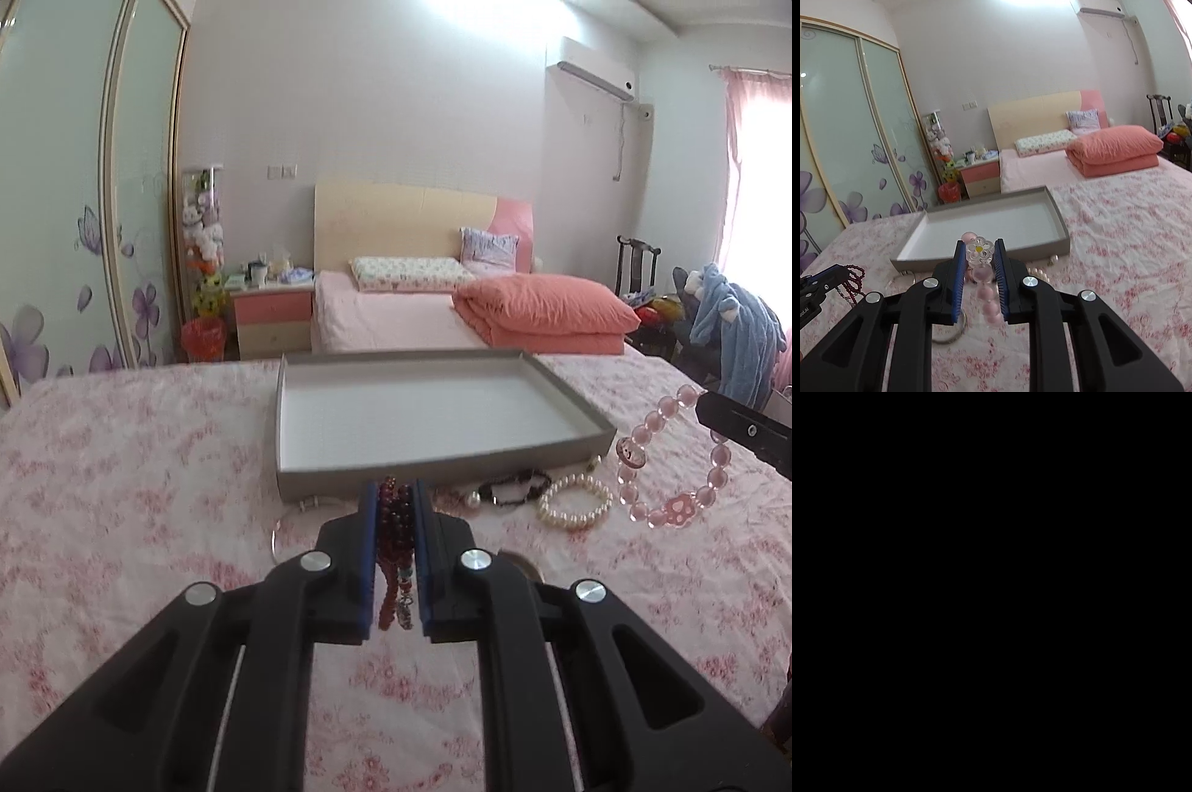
Input: Taking 1.5 m as the threshold, is the point at (1107, 149) beyond it from the camera? Return JSON.
Output: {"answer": false}
Input: Camera-to-point at (864, 73) range? Answer in metres. No need to be exact. Return JSON.
Output: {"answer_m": 1.2}
Input: Please identify which of the point at (1045, 144) and the point at (1013, 354) is nearest the camera. Return JSON.
Output: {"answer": "point at (1013, 354)"}
Input: Is the point at (950, 148) out past 4 m from the camera? Return JSON.
Output: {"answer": false}
Input: what is distance of the point at (936, 153) to the camera
Answer in metres. No need to be exact. Return JSON.
Output: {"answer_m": 2.2}
Input: Is the camera more than 2 m away from the point at (879, 147)? Return JSON.
Output: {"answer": false}
